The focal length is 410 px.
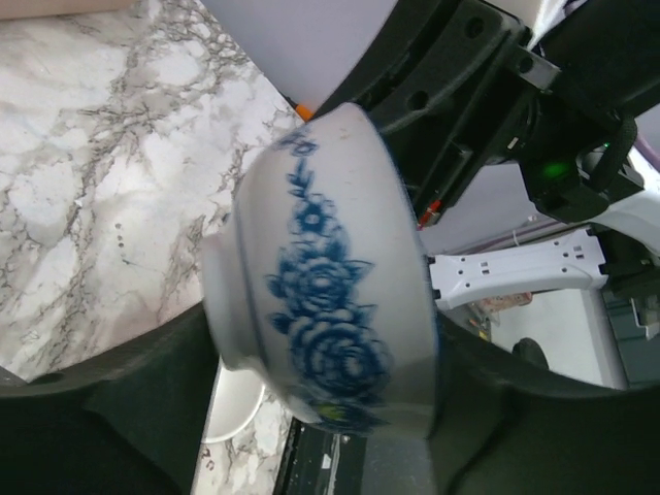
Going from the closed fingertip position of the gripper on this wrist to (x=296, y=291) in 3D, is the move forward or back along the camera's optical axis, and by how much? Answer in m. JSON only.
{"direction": "back", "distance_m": 0.049}

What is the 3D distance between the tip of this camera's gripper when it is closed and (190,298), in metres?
0.304

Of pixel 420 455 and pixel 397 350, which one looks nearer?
pixel 397 350

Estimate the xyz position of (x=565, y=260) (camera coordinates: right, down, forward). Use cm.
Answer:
(27.3, 0.9, 47.1)

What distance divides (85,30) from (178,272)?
0.888 feet

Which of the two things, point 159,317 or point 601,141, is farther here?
point 159,317

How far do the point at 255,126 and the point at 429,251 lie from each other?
500 mm

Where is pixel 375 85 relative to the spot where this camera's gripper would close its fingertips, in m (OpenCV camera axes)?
(0.025, -0.090, 0.023)

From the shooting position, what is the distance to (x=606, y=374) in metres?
2.139

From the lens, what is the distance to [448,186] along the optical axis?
0.196 metres

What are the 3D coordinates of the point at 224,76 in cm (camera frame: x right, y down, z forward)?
(-15.3, -24.6, 56.2)

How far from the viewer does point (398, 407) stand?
104 mm

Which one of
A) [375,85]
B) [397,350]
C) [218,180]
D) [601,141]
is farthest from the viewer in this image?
[218,180]

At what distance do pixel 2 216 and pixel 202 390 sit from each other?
0.985ft

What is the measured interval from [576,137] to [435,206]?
11.5cm

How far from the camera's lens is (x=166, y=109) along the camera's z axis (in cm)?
46.7

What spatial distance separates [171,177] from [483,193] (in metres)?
0.573

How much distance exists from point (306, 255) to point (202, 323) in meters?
0.042

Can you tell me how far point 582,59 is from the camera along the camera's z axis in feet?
0.659

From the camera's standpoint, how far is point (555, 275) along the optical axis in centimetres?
47.3

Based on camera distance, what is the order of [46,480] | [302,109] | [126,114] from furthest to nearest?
[302,109] → [126,114] → [46,480]

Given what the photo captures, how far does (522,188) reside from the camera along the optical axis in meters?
0.753

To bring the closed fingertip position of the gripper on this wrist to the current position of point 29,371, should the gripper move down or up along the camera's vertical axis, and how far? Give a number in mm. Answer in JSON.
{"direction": "down", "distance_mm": 69}

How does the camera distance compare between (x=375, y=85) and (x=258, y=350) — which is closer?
(x=258, y=350)

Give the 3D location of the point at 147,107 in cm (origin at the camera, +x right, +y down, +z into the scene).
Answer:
(-20.7, -16.2, 44.7)

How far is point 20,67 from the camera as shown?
0.355 m

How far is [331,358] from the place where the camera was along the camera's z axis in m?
0.100
